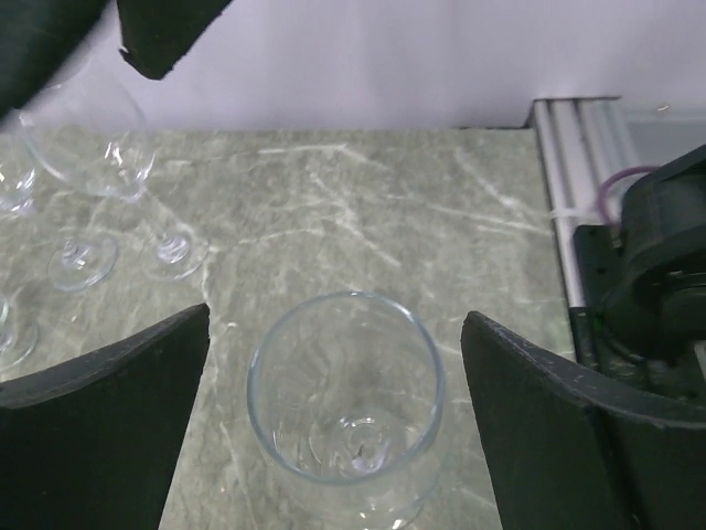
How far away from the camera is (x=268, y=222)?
0.437m

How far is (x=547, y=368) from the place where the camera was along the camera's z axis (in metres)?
0.094

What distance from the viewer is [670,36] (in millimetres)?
430

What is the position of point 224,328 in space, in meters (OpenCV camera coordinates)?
(-0.110, 0.052, 0.373)

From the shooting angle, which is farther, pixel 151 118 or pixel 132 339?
pixel 151 118

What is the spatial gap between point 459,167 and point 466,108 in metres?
0.105

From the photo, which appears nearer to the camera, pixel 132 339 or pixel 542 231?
pixel 132 339

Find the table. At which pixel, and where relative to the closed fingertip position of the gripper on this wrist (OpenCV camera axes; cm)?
(364, 210), offset (1.9, -7.5, 28.4)

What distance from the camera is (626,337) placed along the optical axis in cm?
31.0

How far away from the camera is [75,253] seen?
0.437 m

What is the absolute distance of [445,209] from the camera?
424mm

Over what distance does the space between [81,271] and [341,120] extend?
1.099 ft

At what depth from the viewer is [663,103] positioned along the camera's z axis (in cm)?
47.3

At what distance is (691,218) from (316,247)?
11.20 inches

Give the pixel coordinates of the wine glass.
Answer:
(345, 398)

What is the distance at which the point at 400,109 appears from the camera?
1.699 feet

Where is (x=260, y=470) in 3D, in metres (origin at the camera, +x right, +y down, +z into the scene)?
(-0.064, 0.144, 0.305)

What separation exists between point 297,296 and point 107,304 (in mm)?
180
